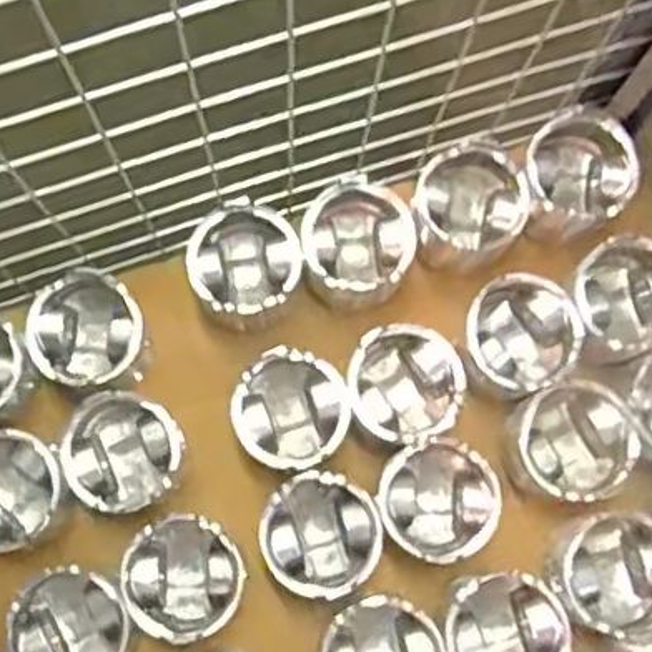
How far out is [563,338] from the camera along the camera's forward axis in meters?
0.793

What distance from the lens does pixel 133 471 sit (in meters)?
0.795

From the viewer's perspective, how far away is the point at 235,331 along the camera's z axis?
0.860m

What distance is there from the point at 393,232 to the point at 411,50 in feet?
0.679

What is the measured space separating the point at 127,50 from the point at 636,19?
15.04 inches

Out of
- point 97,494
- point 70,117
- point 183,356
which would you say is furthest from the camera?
point 183,356

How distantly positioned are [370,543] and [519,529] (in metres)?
0.153

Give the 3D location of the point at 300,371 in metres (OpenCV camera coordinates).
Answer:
(-0.022, 0.038, 0.813)

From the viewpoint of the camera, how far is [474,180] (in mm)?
839

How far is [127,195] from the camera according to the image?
0.701 m

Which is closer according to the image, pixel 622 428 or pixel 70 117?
pixel 70 117

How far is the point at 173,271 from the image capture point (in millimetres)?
867

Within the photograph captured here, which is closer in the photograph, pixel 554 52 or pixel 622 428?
pixel 554 52

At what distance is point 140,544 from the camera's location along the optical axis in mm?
744

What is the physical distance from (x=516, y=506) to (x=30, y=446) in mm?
407

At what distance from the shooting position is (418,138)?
0.795m

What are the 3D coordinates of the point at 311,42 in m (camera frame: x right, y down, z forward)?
(-0.008, -0.164, 0.562)

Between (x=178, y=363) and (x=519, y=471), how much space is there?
30.6 centimetres

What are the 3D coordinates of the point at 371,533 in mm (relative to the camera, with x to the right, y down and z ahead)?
(34, 156, 745)

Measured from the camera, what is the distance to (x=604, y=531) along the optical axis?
810mm

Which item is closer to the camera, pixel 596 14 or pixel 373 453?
pixel 596 14

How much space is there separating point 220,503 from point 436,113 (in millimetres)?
364

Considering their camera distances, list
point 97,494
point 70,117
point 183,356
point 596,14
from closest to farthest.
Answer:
1. point 70,117
2. point 596,14
3. point 97,494
4. point 183,356
